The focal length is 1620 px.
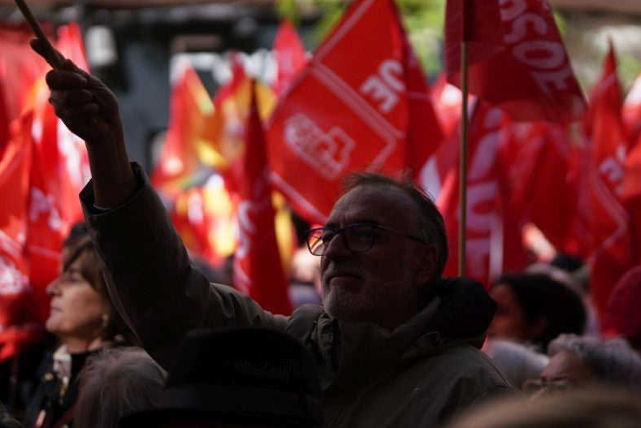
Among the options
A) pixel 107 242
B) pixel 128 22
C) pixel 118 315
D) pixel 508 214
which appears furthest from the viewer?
pixel 128 22

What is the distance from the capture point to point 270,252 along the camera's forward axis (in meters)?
7.55

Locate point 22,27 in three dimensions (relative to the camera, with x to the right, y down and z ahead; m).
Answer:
(-2.84, -1.78, 15.53)

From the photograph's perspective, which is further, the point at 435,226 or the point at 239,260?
the point at 239,260

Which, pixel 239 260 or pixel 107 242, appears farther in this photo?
pixel 239 260

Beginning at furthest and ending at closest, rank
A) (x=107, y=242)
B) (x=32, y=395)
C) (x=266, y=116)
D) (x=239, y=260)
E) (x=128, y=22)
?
1. (x=128, y=22)
2. (x=266, y=116)
3. (x=239, y=260)
4. (x=32, y=395)
5. (x=107, y=242)

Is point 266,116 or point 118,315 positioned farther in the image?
point 266,116

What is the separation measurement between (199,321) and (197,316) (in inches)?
0.5

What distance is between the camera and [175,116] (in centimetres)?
1298

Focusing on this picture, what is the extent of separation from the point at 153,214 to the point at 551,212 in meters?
7.14

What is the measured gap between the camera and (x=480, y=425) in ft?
5.75

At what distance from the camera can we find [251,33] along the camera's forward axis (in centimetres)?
1587

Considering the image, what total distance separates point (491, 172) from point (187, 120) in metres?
5.22

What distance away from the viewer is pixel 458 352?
328cm

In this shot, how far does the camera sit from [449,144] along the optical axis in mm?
8633

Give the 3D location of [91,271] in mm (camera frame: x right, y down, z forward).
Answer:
(-741, 186, 5289)

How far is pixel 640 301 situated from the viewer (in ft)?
17.4

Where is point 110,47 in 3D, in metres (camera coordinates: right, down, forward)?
(-2.02, -1.61, 15.66)

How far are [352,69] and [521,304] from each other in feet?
7.62

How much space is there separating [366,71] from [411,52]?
0.33m

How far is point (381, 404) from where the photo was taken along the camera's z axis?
320 cm

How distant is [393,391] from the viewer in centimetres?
322

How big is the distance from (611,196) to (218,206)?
144 inches
